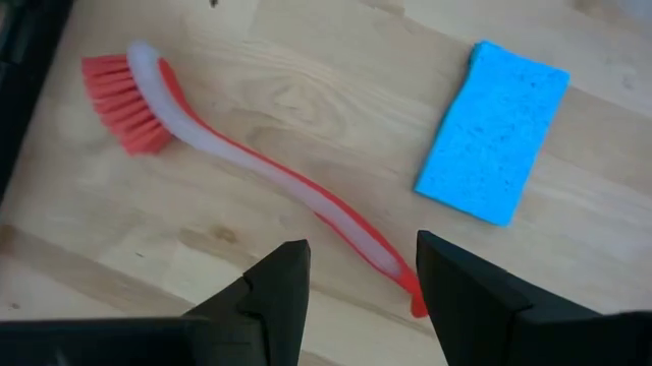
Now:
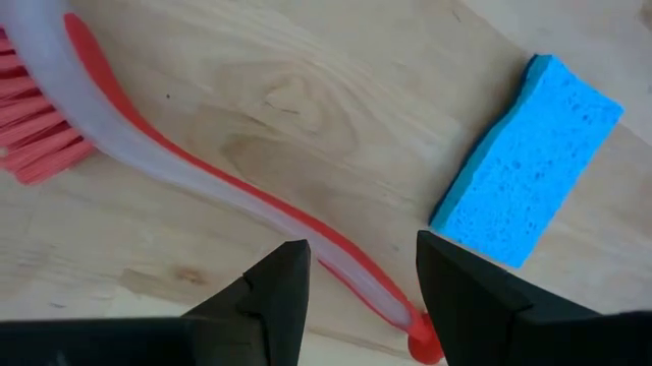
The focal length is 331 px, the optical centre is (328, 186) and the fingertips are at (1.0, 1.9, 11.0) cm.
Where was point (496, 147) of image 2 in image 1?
[455, 117]
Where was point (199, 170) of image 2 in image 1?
[233, 147]
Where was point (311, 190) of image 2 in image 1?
[312, 163]
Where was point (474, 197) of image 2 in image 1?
[443, 159]
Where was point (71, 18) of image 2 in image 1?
[161, 60]
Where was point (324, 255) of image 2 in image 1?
[327, 214]
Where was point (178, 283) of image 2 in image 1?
[218, 241]
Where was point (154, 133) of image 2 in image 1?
[204, 125]
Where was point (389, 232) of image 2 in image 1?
[380, 198]
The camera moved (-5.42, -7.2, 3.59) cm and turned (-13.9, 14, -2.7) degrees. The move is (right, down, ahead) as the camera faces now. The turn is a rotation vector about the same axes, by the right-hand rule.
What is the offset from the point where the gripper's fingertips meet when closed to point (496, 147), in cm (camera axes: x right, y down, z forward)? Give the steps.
Match in image 1: (455, 117)
Lens distortion: small
With the camera's turn undone = (455, 117) rotated by (13.9, -14, 2.7) degrees = (380, 39)
Shift in x = 380 - 496 = -116 px
Pixels from centre = 380 - 328 = 52 px
Depth = (focal length * move right - pixels from centre * move ahead) / shift = (331 * (-5.42) - 52 * 3.59) / (-116) = (-1794.02 - 186.68) / (-116) = -1980.7 / (-116) = 17.1 cm
Right of the camera = (x - centre x) * depth / focal length = (496 - 328) * 17.1 / 331 = 8.7 cm
Down from the camera = (y - centre y) * depth / focal length = (147 - 186) * 17.1 / 331 = -2.0 cm
Offset = (right, down, depth) - fingertips = (8.7, -2.0, 17.1) - (1.0, 1.9, 11.0) = (7.7, -3.9, 6.1) cm
Between the fingers? no
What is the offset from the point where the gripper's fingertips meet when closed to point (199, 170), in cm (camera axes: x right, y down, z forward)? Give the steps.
Match in image 1: (233, 147)
Lens distortion: small
With the camera's turn undone = (233, 147) rotated by (13.9, -14, 2.7) degrees = (131, 44)
Shift in y = 44 - 170 = -126 px
Pixels from centre = 44 - 186 = -142 px
Depth = (focal length * move down - pixels from centre * move ahead) / shift = (331 * (-7.2) - (-142) * 3.59) / (-126) = (-2383.2 - (-509.78)) / (-126) = -1873.42 / (-126) = 14.9 cm
Right of the camera = (x - centre x) * depth / focal length = (199 - 328) * 14.9 / 331 = -5.8 cm
Down from the camera = (y - centre y) * depth / focal length = (170 - 186) * 14.9 / 331 = -0.7 cm
Offset = (right, down, depth) - fingertips = (-5.8, -0.7, 14.9) - (1.0, 1.9, 11.0) = (-6.8, -2.6, 3.9) cm
Between the fingers? no
